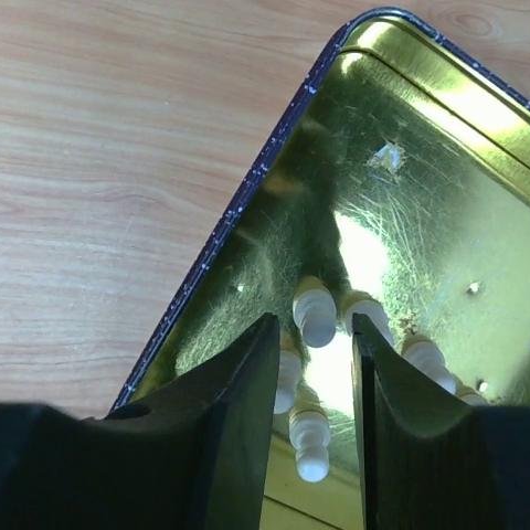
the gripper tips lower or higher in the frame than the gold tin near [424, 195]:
lower
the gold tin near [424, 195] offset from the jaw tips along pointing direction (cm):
5.1
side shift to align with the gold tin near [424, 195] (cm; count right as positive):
+4.0
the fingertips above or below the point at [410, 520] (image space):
above
